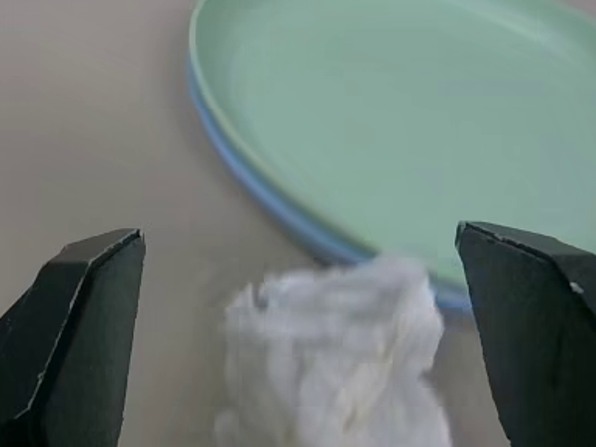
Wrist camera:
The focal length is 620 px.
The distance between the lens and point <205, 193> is 19.2 centimetres.
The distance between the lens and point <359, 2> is 28.1 centimetres.
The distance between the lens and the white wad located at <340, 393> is 11.8 centimetres.
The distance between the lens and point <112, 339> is 8.2 centimetres.
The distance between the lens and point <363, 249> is 16.2 centimetres.
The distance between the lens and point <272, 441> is 11.8 centimetres.
